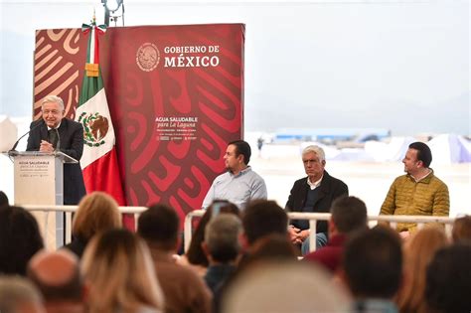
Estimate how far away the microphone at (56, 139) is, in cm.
1099.7
